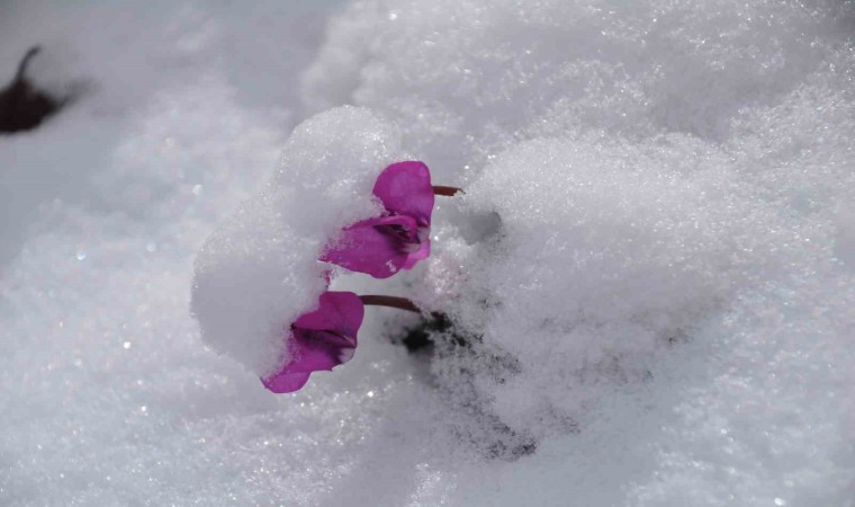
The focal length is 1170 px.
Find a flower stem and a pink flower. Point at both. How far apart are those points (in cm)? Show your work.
Flower stem: at (389, 302), depth: about 19.1 cm
Pink flower: at (390, 227), depth: about 17.8 cm
Offset across the image: about 1.2 cm
Depth offset = 19.1 - 17.8 = 1.3 cm
Distance = sqrt(offset across the image^2 + depth offset^2) = sqrt(1.2^2 + 1.3^2) = 1.8 cm
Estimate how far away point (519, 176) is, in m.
0.194
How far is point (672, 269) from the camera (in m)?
0.182
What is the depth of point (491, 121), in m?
0.211
